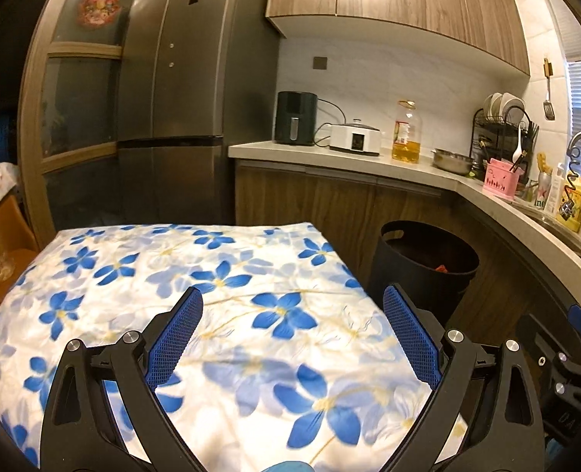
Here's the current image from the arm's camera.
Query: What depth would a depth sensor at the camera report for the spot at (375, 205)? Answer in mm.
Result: It's 905 millimeters away.
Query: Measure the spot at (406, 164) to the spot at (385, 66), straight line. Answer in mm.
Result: roughly 734 millimeters
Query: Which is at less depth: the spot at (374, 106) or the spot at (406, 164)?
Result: the spot at (406, 164)
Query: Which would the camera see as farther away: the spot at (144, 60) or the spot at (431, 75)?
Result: The spot at (431, 75), by depth.
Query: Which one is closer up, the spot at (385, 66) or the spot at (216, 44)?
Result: Going with the spot at (216, 44).
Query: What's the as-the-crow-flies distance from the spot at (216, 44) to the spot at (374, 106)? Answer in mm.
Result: About 973 millimeters.
